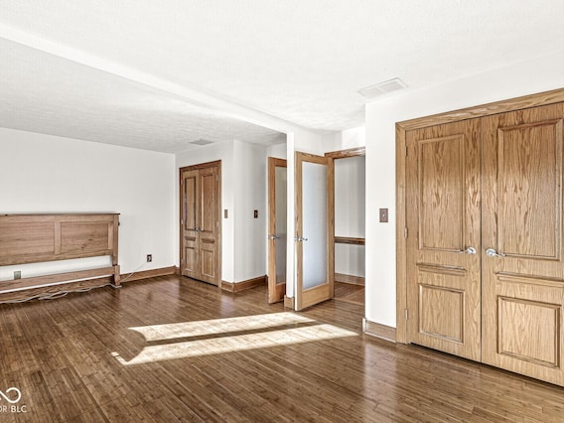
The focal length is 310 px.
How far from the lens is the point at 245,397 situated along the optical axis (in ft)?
7.13

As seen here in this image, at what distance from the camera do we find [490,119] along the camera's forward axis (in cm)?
252

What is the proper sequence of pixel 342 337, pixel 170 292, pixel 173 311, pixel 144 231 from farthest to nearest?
pixel 144 231
pixel 170 292
pixel 173 311
pixel 342 337

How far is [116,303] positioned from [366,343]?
11.2ft

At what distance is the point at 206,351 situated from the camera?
288 centimetres

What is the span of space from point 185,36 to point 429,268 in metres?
2.74

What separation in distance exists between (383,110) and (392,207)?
99 centimetres

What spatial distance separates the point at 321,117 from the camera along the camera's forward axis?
3754 mm

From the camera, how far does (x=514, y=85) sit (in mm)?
2402

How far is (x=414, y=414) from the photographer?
1964 millimetres

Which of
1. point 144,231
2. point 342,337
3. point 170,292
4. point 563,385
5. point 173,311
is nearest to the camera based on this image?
point 563,385

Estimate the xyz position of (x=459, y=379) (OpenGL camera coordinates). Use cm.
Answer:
(137, -130, -236)

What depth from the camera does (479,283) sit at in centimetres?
259

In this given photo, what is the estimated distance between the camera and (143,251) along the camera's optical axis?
591 cm

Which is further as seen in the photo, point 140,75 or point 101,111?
point 101,111

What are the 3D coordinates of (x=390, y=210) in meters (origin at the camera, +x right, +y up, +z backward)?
(1.09, 0.01, -3.10)

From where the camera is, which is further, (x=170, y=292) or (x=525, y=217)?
(x=170, y=292)

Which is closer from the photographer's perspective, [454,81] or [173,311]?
[454,81]

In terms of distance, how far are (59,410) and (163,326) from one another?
1476 mm

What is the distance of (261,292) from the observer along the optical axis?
197 inches

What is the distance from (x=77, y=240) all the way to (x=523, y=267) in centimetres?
568

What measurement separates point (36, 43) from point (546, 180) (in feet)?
12.1

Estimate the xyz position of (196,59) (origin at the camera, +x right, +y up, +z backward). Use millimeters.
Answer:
(-644, 1144, -2331)
